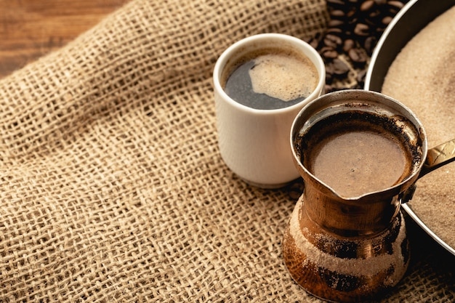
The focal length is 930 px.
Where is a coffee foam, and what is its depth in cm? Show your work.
Pixel: (283, 76)
Opposite edges: (249, 73), (317, 80)
Size in pixels = √((317 - 249)² + (80 - 73)²) = 68 px
Actual size ≈ 3.7 cm
Distance = focal length · actual size / size in pixels = 930 · 3.7 / 68 = 50.6 cm
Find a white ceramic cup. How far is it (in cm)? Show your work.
Pixel: (259, 126)
Opposite edges: (254, 184), (267, 33)
Size in pixels = √((267 - 254)² + (184 - 33)²) = 152 px
Actual size ≈ 8.1 cm
Distance = focal length · actual size / size in pixels = 930 · 8.1 / 152 = 49.6 cm
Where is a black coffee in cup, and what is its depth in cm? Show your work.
Pixel: (270, 78)
Opposite edges: (222, 82), (318, 75)
Size in pixels = √((318 - 222)² + (82 - 75)²) = 96 px
Actual size ≈ 5.2 cm
Distance = focal length · actual size / size in pixels = 930 · 5.2 / 96 = 50.4 cm
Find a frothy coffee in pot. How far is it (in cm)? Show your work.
Pixel: (356, 152)
Opposite edges: (299, 145), (411, 160)
Size in pixels = √((411 - 299)² + (160 - 145)²) = 113 px
Actual size ≈ 5.4 cm
Distance = focal length · actual size / size in pixels = 930 · 5.4 / 113 = 44.4 cm
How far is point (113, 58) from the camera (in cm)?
56.0
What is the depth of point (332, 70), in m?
0.56
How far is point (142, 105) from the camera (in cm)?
56.6
